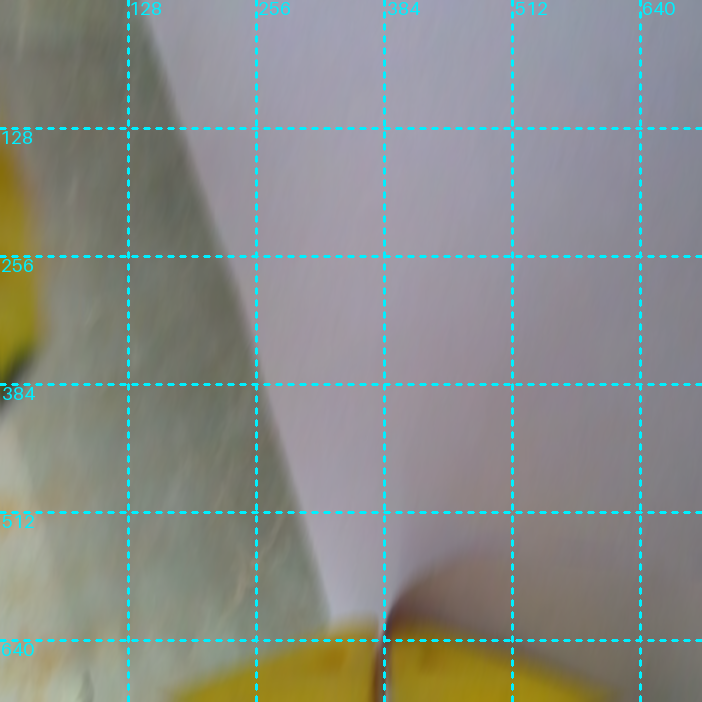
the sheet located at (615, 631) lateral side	right
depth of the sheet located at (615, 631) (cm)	7
